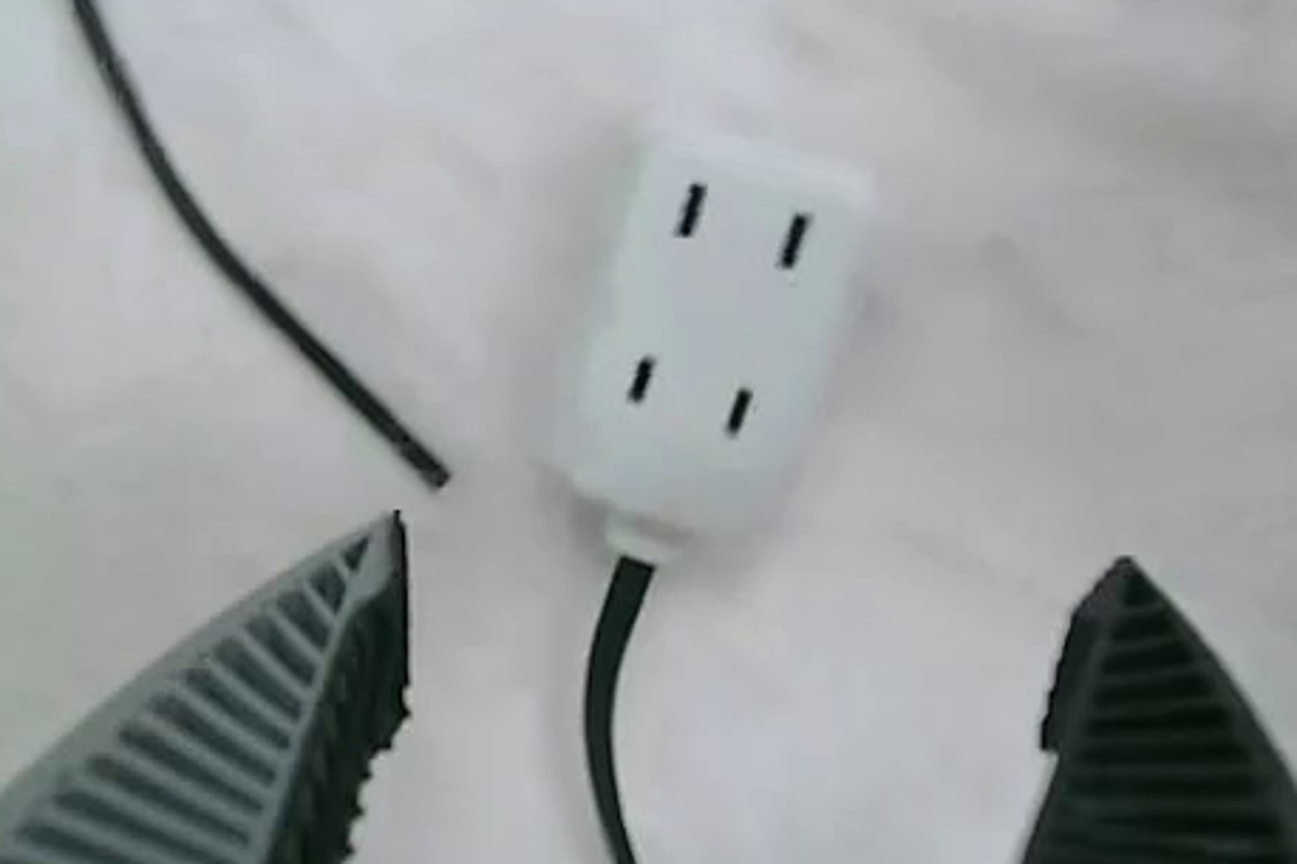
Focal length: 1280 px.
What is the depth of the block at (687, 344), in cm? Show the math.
Physical size ≈ 3.1 cm
Edge pixels: (593, 311), (823, 392)
Apparent size = √((823 − 593)² + (392 − 311)²) = 244 px
Depth = focal length × physical size / apparent size = 1280 × 3.1 / 244 = 16.3 cm
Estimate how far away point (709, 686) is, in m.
0.178
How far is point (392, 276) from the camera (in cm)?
17.5
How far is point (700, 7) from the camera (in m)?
0.159
